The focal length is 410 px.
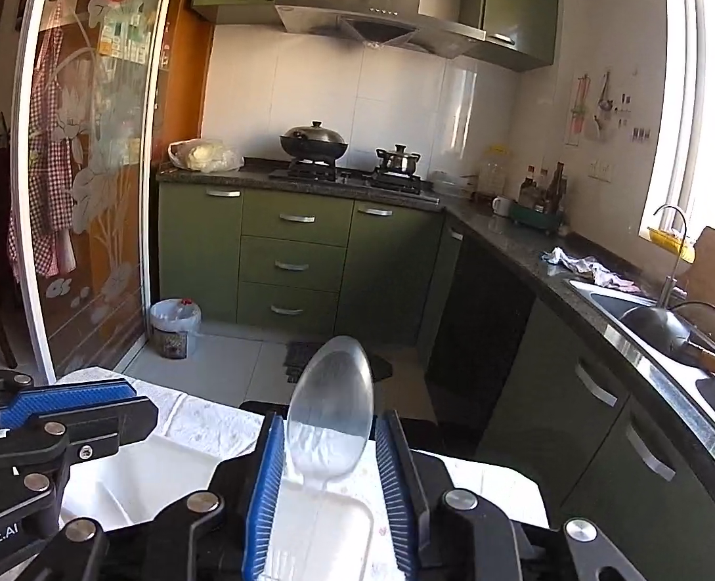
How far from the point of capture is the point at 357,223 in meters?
1.725

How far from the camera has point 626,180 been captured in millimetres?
1248

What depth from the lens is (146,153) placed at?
146.5 centimetres

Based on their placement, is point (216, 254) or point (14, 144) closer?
point (14, 144)

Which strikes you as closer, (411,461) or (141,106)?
(411,461)

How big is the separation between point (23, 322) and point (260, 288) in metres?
1.350

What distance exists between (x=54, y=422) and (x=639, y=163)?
1.651m

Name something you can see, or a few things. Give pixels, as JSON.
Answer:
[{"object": "clear spoon", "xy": [329, 414]}]

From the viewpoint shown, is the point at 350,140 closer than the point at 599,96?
No

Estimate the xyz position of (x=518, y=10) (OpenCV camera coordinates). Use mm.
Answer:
(807, -1384, 1515)

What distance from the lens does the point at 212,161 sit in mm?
1667

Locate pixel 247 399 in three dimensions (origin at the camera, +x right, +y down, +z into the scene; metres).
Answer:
(-0.435, 0.431, 1.528)

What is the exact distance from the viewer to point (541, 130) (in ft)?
5.945

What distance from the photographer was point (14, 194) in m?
0.725

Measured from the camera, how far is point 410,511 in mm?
75

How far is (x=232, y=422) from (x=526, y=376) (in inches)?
28.44

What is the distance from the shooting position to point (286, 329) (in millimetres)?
1920

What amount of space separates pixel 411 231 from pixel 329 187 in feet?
1.317
